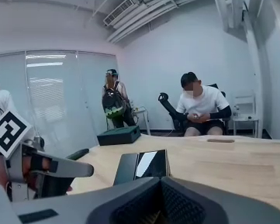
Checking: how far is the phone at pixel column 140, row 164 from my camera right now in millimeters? ~248 mm
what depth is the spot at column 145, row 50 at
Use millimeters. ~2838 mm
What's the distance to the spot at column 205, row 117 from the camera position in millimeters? ~1050 mm
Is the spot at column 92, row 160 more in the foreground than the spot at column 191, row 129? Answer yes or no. Yes
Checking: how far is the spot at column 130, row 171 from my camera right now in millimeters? ~242 mm
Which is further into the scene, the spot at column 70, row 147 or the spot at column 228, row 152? The spot at column 70, row 147
